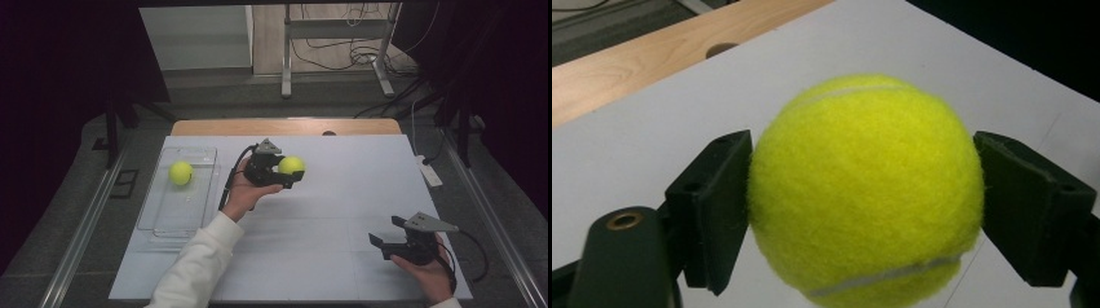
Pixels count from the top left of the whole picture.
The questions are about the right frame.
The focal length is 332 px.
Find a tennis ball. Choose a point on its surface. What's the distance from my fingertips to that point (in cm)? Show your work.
Where the fingertips would meet: pixel (854, 168), depth: about 10.8 cm
Tennis ball: pixel (865, 191), depth: about 8.0 cm
Forward = object depth - fingertip depth = 8.0 - 10.8 = -2.8 cm
Right of the fingertips: about 0.1 cm
Down from the fingertips: about 0.7 cm
Total distance = sqrt(forward^2 + right^2 + down^2) = sqrt((-2.8)^2 + 0.1^2 + 0.7^2) = 2.9 cm
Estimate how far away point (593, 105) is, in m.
0.298
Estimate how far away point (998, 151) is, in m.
0.097
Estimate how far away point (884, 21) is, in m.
0.419
